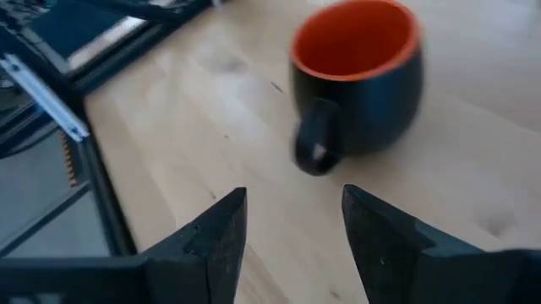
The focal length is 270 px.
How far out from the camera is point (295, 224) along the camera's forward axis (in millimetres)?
243

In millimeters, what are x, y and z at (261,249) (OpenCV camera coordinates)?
(-7, 86, 240)

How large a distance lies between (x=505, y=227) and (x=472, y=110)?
0.349ft

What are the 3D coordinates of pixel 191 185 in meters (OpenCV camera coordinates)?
(-0.087, 0.037, 0.305)

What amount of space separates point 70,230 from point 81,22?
5.043ft

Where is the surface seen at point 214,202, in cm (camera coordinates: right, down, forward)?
(-5.7, 5.2, 28.3)

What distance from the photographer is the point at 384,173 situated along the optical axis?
0.791 ft

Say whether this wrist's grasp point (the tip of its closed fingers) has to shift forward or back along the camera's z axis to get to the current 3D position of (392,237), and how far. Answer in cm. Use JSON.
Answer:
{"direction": "back", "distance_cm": 3.7}

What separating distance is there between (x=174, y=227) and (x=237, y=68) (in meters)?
0.228

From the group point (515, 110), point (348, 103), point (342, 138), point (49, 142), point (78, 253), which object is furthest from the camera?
point (49, 142)

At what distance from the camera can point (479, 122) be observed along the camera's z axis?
9.35 inches

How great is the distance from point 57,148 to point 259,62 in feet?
1.139

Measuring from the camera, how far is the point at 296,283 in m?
0.217

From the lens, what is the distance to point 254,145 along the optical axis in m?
0.305

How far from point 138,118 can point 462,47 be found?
41.8 cm

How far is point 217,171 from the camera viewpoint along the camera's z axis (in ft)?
0.995

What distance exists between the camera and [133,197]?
325 millimetres

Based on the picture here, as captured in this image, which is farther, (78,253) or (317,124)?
(78,253)

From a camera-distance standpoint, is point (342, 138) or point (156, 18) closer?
point (342, 138)

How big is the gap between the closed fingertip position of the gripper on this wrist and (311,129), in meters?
0.086

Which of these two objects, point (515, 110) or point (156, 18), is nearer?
point (515, 110)

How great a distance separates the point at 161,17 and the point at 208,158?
32.6cm

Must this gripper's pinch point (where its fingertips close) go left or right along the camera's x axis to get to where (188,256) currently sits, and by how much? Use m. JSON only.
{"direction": "left", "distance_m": 0.027}

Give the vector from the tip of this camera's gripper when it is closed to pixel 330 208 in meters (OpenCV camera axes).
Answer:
(0.043, 0.031, 0.131)

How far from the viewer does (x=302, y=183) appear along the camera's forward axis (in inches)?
10.30

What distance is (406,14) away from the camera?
18.3cm

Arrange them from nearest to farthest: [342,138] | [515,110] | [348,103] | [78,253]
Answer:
[348,103] < [342,138] < [515,110] < [78,253]
